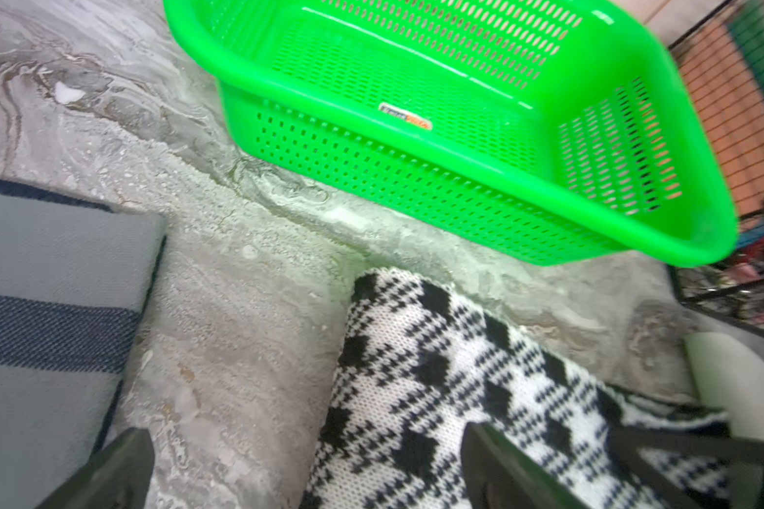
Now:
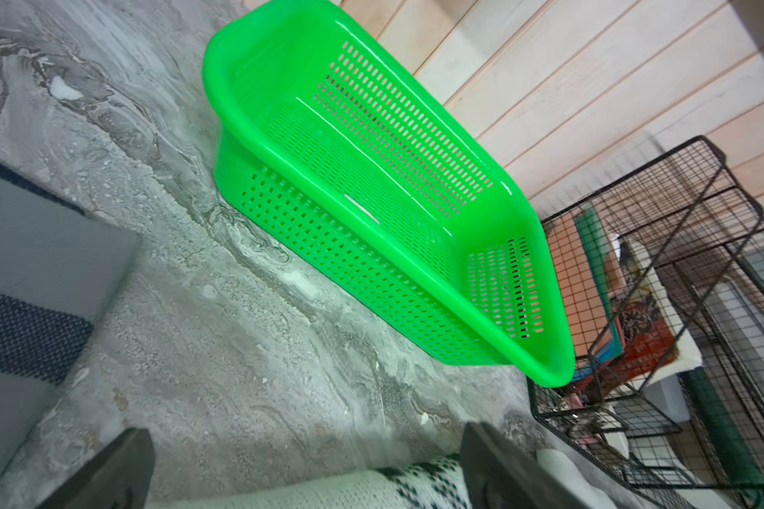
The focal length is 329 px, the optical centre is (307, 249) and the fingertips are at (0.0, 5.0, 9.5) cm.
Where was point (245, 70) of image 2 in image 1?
out of view
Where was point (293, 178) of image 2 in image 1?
[297, 103]
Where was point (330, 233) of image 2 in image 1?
[361, 153]
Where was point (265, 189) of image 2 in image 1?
[275, 126]
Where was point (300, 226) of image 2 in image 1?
[326, 156]
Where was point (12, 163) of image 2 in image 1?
[42, 181]
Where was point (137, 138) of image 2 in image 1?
[145, 117]
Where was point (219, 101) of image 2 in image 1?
[192, 45]
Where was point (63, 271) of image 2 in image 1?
[100, 269]
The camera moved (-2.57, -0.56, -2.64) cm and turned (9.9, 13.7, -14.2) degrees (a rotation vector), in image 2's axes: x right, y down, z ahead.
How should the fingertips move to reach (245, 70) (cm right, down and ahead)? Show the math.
Match in image 1: out of view, so can't triangulate
Estimated depth ~ 25.1 cm
Right of the camera ~ -4.7 cm
Down from the camera ~ -12.8 cm
Offset = (right, down, depth) - fingertips = (-4.7, -12.8, 25.1) - (0.0, 5.0, 9.5) = (-4.7, -17.8, 15.6) cm
Between the fingers? no
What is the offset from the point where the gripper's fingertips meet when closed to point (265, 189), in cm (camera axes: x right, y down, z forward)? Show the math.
Match in image 1: (275, 126)
Lens distortion: small
Without the rotation = (275, 126) rotated by (-9.9, -13.7, 14.2) degrees = (221, 170)
Parallax in x = 221 - 265 = -44 px
Pixels from centre = 221 - 307 = -86 px
Depth = (focal length * move right - pixels from centre * move ahead) / parallax = (329 * (-2.57) - (-86) * (-2.64)) / (-44) = (-845.53 - 227.04) / (-44) = -1072.57 / (-44) = 24.4 cm
Right of the camera ~ -3.1 cm
Down from the camera ~ -4.2 cm
Offset = (right, down, depth) - fingertips = (-3.1, -4.2, 24.4) - (0.0, 5.0, 9.5) = (-3.1, -9.2, 14.9) cm
Between the fingers? no
